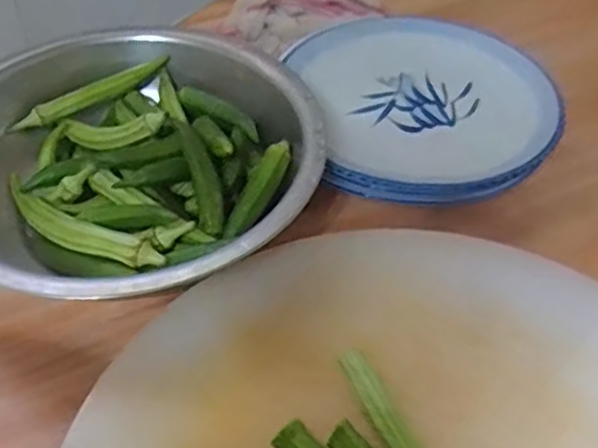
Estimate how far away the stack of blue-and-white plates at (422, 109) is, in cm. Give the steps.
Edge pixels: (319, 105), (564, 105)
True span ≈ 21.7 cm
Span in pixels = 564 - 319 = 245 px
Focal length ≈ 660 px
Distance = focal length · true span / span in pixels = 660 · 21.7 / 245 = 58.5 cm
